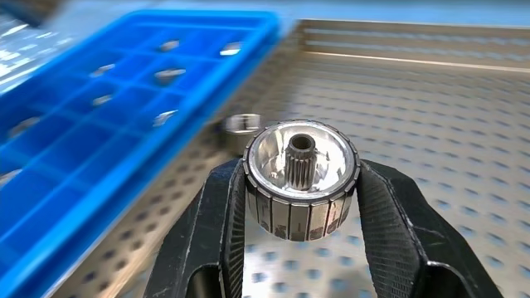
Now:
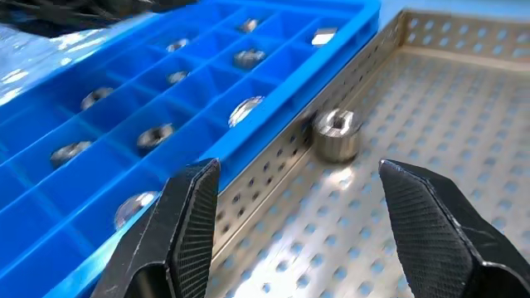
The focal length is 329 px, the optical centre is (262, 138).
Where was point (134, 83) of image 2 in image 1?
[60, 110]
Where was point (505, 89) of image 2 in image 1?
[385, 80]
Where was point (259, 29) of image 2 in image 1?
[177, 48]
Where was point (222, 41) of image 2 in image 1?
[145, 62]
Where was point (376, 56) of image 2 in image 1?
[281, 62]
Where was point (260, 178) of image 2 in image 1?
[178, 179]
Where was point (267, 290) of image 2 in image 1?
hidden
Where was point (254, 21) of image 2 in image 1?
[172, 42]
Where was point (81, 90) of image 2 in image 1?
[7, 122]
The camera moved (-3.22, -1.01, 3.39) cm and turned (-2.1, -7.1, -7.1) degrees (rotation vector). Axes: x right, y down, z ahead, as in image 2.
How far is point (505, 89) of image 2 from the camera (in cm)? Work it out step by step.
In image 1: (385, 80)
Lens distortion: small
Corrected for the turn = (385, 80) rotated by (2.1, 7.1, 7.1) degrees = (443, 83)
Disparity in x = 443 - 505 = -62 px
Pixels from centre = 443 - 262 = 181 px
Depth = (focal length × move right - pixels from centre × move ahead) / disparity = (329 × (-3.22) - 181 × 3.39) / (-62) = (-1059.38 - 613.59) / (-62) = -1672.97 / (-62) = 27.0 cm
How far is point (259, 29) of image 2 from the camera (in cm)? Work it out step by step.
In image 1: (177, 48)
Lens distortion: small
Corrected for the turn = (177, 48) rotated by (2.1, 7.1, 7.1) degrees = (231, 30)
Disparity in x = 231 - 259 = -28 px
Pixels from centre = 231 - 262 = -31 px
Depth = (focal length × move right - pixels from centre × move ahead) / disparity = (329 × (-3.22) - (-31) × 3.39) / (-28) = (-1059.38 - (-105.09)) / (-28) = -954.29 / (-28) = 34.1 cm
